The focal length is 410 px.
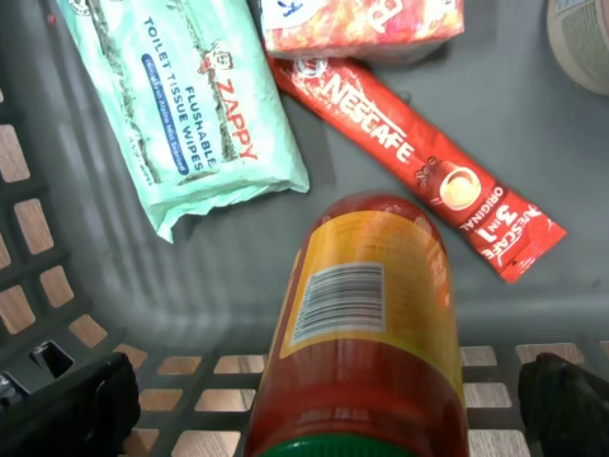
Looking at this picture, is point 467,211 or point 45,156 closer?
point 467,211

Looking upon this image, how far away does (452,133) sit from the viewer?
174mm

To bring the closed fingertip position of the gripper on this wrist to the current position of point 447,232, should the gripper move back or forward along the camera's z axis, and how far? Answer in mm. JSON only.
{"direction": "forward", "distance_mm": 90}

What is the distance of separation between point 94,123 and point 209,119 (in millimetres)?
76

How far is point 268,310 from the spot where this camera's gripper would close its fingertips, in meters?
0.12

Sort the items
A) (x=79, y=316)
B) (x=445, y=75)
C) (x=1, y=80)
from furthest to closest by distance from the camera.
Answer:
(x=79, y=316) > (x=1, y=80) > (x=445, y=75)

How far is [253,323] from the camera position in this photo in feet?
0.71

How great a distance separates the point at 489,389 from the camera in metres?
0.16

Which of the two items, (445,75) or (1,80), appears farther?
(1,80)

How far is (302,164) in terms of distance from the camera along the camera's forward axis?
0.18 metres

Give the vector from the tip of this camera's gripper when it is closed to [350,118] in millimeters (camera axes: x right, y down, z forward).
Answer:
(13, -80, 77)

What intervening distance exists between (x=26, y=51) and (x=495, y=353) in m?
0.25

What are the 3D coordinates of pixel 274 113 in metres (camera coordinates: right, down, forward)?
(-0.012, -0.046, 0.166)

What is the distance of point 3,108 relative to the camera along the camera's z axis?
19.0cm

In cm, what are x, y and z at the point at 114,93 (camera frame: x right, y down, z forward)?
(-7.6, -5.5, 17.1)

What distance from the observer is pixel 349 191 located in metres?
0.19

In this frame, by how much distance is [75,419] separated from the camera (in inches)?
3.06

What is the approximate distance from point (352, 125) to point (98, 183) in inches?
5.19

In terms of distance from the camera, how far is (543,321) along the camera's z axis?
18.3cm

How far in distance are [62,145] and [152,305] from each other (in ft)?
0.30

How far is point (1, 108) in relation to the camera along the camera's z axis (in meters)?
0.19

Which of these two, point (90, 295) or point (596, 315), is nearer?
point (596, 315)

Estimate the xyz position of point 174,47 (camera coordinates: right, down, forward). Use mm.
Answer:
(-50, -70, 163)

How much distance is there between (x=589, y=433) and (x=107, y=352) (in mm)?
208

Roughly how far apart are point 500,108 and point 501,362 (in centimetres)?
10.8

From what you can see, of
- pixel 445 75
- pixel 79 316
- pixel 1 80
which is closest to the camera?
pixel 445 75

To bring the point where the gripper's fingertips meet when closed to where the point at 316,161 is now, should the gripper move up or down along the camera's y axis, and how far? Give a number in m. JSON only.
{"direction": "up", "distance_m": 0.065}
